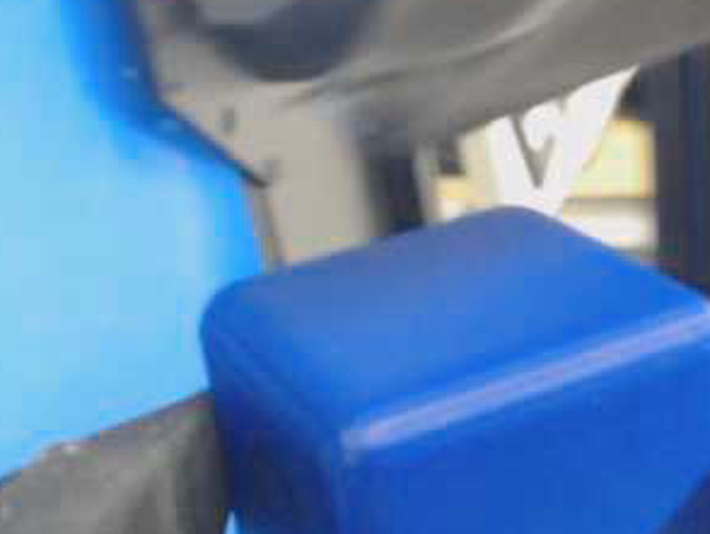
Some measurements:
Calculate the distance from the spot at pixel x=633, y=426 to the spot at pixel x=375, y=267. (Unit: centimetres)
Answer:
Approx. 3.2 cm
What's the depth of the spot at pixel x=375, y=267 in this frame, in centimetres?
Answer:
Approx. 15.1 cm
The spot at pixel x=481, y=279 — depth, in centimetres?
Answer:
Approx. 14.6 cm
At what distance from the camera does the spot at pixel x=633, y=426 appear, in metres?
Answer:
Approx. 0.131 m
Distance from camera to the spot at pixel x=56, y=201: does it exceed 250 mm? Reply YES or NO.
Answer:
YES
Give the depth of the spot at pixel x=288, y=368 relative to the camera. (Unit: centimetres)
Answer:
Approx. 13.5 cm
